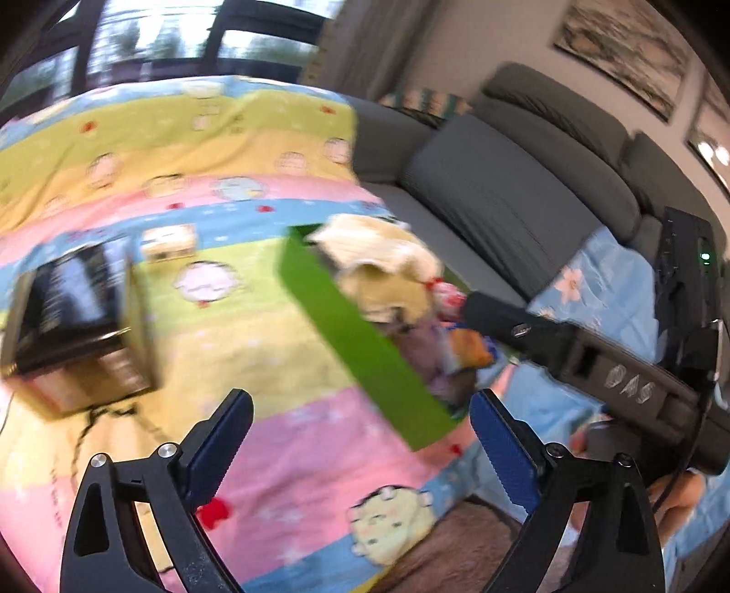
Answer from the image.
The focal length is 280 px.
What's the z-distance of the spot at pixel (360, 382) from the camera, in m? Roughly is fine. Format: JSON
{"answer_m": 0.28}
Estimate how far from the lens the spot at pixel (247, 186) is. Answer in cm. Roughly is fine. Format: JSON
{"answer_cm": 46}
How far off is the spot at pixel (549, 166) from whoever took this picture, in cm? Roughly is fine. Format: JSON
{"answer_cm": 63}
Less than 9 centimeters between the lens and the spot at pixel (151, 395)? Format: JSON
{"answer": false}
